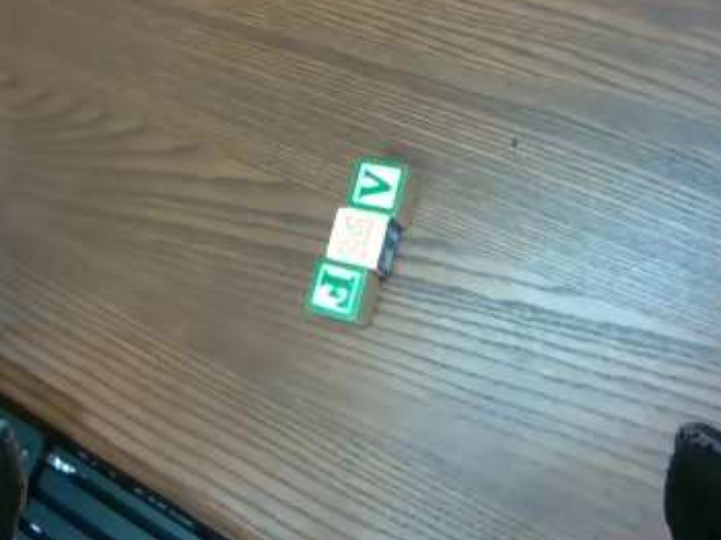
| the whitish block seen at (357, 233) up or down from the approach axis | Down. |
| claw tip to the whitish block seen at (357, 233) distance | 276 millimetres. |
